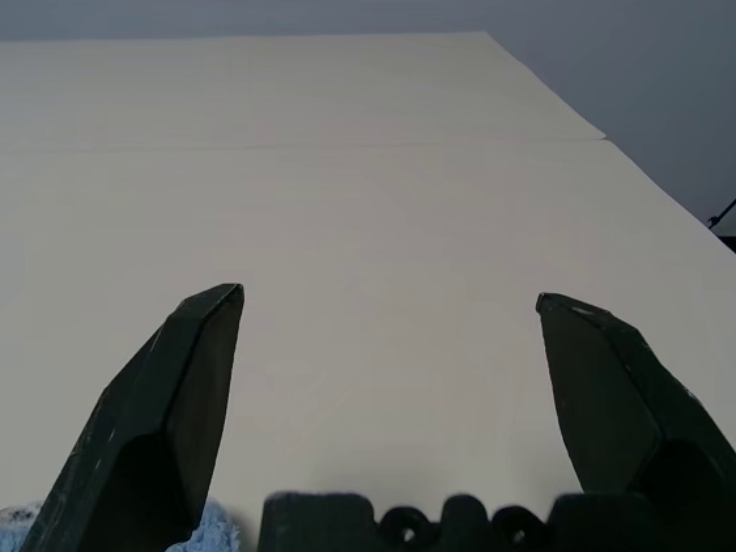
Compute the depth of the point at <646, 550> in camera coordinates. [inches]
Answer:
approximately 2 in
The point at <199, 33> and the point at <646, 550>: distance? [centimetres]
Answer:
approximately 84 cm
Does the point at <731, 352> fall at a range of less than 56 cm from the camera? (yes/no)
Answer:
yes
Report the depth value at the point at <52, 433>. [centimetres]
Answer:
approximately 20 cm
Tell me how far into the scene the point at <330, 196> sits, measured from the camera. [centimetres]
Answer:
approximately 36 cm
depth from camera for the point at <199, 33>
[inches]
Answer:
approximately 29 in
